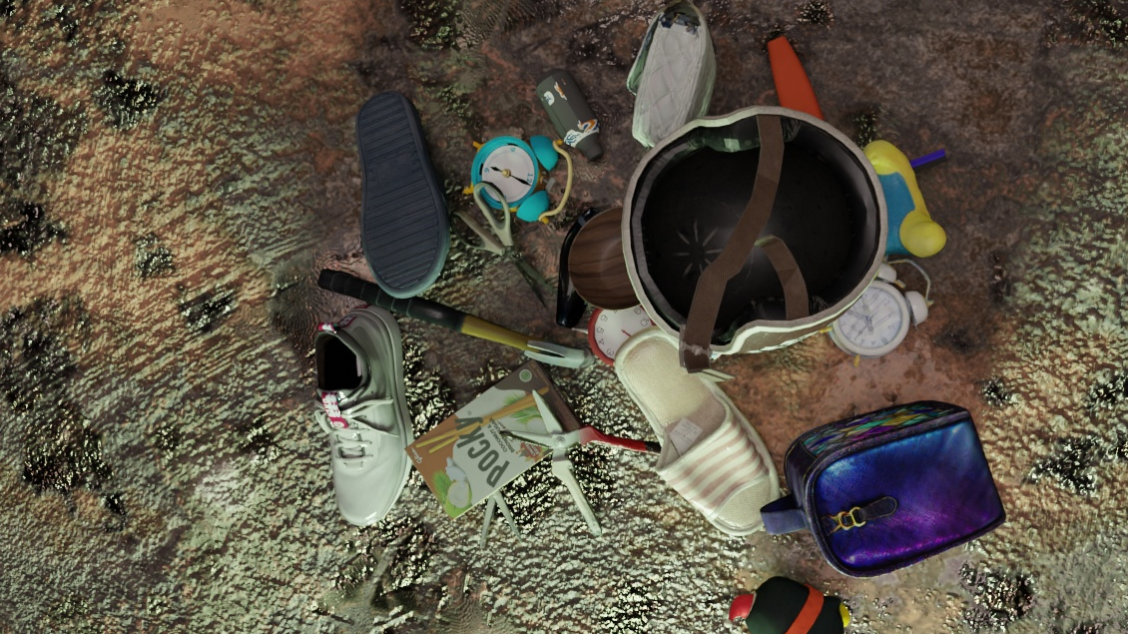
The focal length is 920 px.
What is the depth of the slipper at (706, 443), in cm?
101.0
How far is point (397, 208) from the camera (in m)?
1.03
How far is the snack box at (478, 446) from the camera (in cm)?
107.0
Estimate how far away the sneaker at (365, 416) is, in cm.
105.9
